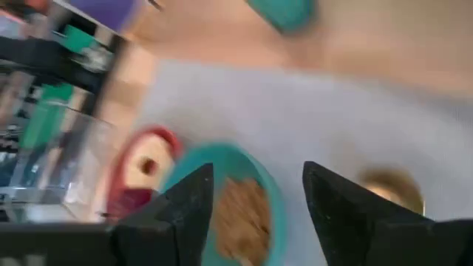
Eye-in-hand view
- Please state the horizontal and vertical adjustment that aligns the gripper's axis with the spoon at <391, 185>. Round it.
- Go 12 cm to the right and 5 cm down.
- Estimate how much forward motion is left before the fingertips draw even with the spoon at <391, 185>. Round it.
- Roughly 7 cm.
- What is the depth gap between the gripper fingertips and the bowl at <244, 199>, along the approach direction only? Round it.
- Looks like 12 cm.
